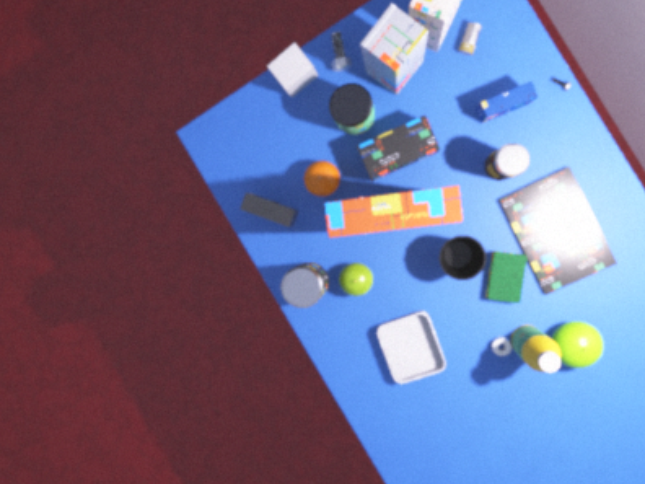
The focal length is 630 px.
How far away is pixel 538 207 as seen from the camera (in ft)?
3.77

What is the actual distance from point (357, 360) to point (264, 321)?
98.0cm

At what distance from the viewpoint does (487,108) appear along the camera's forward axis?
3.586ft

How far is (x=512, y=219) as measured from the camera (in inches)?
45.44

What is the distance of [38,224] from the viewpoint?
2230mm

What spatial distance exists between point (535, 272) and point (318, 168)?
16.90 inches

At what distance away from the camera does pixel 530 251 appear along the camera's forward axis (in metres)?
1.15

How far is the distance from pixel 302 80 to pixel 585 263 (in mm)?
597

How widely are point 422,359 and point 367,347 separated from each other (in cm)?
10.4

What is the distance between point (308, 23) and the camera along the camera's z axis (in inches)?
82.28

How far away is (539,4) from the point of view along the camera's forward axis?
2.01 m

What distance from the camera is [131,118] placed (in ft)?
7.13

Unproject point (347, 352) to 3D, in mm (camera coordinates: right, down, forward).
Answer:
(48, 213, 1209)

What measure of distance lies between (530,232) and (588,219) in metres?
0.10

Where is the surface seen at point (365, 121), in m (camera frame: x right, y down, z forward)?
(0.072, -0.204, 1.087)

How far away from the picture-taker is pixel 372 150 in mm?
1117

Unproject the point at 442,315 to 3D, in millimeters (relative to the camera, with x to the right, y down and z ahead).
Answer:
(221, 137, 1186)
